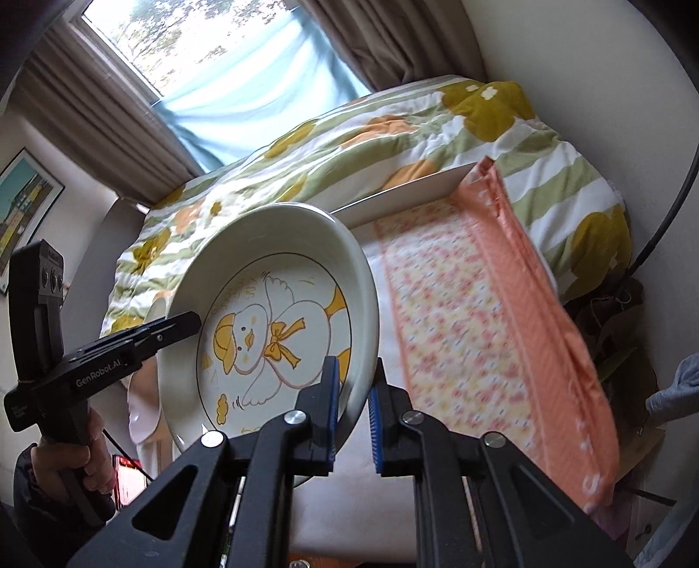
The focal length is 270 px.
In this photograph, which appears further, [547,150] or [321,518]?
[547,150]

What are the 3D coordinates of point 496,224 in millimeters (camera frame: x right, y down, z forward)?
(154, -77, 246)

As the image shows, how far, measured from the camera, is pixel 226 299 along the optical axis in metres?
0.194

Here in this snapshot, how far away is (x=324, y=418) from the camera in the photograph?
0.080 metres

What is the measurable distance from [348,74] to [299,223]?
1.437 metres

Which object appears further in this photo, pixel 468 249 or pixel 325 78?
pixel 325 78

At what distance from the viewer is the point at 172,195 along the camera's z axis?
1279mm

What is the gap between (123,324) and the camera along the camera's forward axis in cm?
83.9

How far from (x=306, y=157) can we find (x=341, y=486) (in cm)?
96.8

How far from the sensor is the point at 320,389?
0.314 ft

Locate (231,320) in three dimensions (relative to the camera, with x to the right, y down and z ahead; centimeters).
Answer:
(-8.9, 1.7, 18.6)

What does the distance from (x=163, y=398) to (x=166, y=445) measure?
33.0 centimetres

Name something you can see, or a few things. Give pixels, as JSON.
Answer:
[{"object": "curtained window", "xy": [210, 66]}]

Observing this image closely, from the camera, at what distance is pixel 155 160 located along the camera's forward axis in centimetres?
109.4

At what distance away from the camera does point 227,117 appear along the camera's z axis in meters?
1.135

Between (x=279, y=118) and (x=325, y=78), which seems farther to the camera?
(x=279, y=118)

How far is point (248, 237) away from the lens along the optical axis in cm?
18.3

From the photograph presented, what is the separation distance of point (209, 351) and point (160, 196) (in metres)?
1.718
